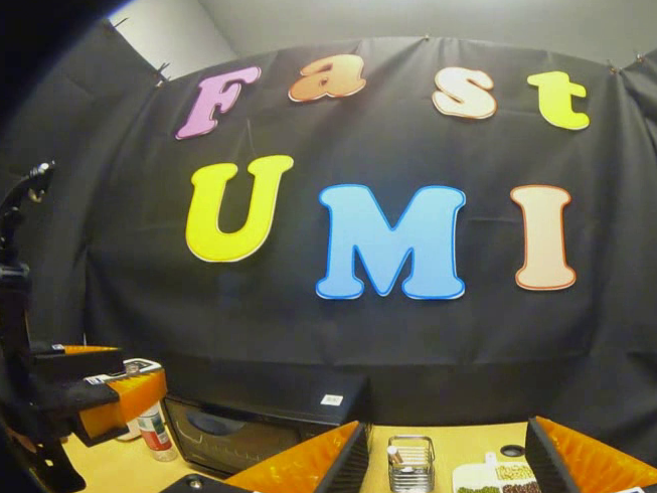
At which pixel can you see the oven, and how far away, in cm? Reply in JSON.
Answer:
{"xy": [254, 422], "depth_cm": 40.3}

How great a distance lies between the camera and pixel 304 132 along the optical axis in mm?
842

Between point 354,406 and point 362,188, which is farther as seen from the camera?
point 362,188

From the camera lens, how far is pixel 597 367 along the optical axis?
0.48m

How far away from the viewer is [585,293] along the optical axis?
1.771 ft

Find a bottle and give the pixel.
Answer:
(150, 429)

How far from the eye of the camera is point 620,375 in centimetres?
44.3

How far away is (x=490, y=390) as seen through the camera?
1.888 feet

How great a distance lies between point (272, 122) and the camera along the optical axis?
0.89 meters

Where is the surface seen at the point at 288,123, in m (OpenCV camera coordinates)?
(-0.141, -0.396, 0.869)

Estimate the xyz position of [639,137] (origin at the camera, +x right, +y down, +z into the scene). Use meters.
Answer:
(0.782, -0.402, 0.527)

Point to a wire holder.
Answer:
(409,467)

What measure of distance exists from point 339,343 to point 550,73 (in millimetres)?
1063

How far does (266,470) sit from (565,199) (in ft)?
2.59

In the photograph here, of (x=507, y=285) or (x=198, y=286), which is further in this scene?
(x=198, y=286)

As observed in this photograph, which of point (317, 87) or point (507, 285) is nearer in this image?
point (507, 285)

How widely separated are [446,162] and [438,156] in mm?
26

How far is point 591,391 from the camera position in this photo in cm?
47.1

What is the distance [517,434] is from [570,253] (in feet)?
1.60

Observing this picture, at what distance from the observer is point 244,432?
407mm
